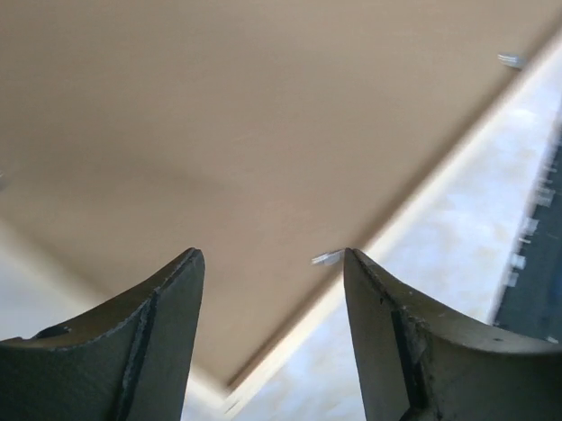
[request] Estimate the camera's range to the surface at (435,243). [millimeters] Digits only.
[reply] 303
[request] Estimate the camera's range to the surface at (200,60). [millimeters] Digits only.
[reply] 208
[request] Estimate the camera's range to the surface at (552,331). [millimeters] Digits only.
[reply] 376
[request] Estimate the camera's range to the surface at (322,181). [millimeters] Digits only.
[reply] 252
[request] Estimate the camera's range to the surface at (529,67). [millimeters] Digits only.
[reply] 297
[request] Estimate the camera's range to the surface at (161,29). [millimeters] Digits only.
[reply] 198
